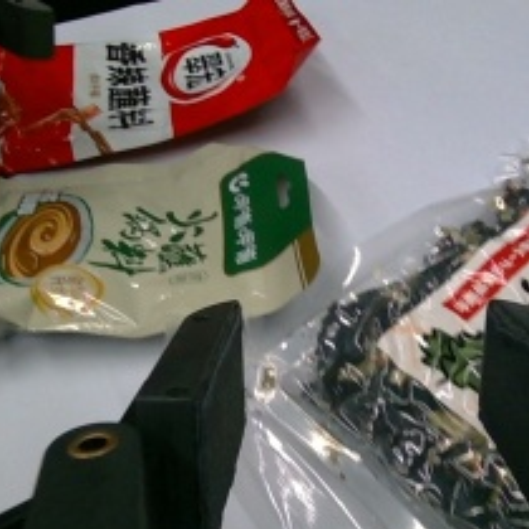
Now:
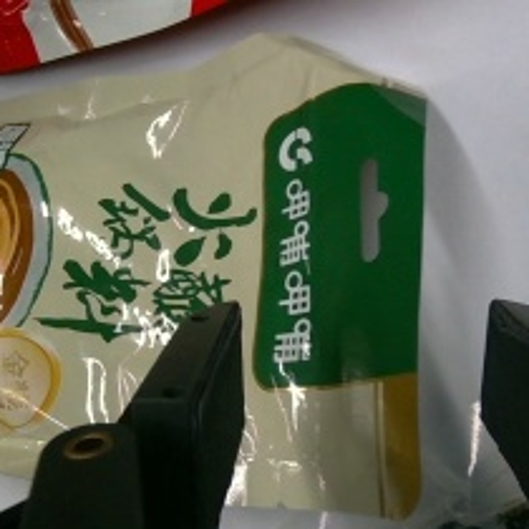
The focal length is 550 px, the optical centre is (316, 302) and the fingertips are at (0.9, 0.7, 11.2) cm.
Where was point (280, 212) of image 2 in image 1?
[232, 208]
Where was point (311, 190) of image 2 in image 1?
[249, 196]
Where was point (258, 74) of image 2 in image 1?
[213, 159]
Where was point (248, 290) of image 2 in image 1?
[216, 245]
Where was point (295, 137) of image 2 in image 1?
[238, 177]
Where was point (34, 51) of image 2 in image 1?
[71, 154]
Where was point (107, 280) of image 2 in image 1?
[128, 249]
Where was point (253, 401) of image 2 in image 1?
[225, 283]
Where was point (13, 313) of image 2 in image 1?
[72, 258]
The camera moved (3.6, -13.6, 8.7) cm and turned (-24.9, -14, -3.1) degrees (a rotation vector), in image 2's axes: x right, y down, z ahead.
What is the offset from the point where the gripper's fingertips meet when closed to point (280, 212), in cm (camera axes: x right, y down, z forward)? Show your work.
In image 1: (232, 208)
Lens distortion: small
Without the rotation = (232, 208) rotated by (24.9, 14, 3.1) degrees = (380, -78)
Shift in y = -78 - 212 = -290 px
Pixels from centre = -78 - 302 = -380 px
Depth = (focal length * move down - pixels from centre * move ahead) / shift = (550 * (-13.6) - (-380) * 8.7) / (-290) = (-7480 - (-3306)) / (-290) = -4174 / (-290) = 14.4 cm
Right of the camera = (x - centre x) * depth / focal length = (280 - 316) * 14.4 / 550 = -0.9 cm
Down from the camera = (y - centre y) * depth / focal length = (212 - 302) * 14.4 / 550 = -2.4 cm
Offset = (right, down, depth) - fingertips = (-0.9, -2.4, 14.4) - (0.9, 0.7, 11.2) = (-1.8, -3.1, 3.2) cm
Between the fingers? no
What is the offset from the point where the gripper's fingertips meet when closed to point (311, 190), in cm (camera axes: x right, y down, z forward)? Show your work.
In image 1: (249, 196)
Lens distortion: small
Without the rotation = (249, 196) rotated by (24.9, 14, 3.1) degrees = (401, -97)
Shift in y = -97 - 190 = -287 px
Pixels from centre = -97 - 302 = -399 px
Depth = (focal length * move down - pixels from centre * move ahead) / shift = (550 * (-13.6) - (-399) * 8.7) / (-287) = (-7480 - (-3471.3)) / (-287) = -4008.7 / (-287) = 14.0 cm
Right of the camera = (x - centre x) * depth / focal length = (311 - 316) * 14.0 / 550 = -0.1 cm
Down from the camera = (y - centre y) * depth / focal length = (190 - 302) * 14.0 / 550 = -2.9 cm
Offset = (right, down, depth) - fingertips = (-0.1, -2.9, 14.0) - (0.9, 0.7, 11.2) = (-1.0, -3.6, 2.8) cm
Between the fingers? no
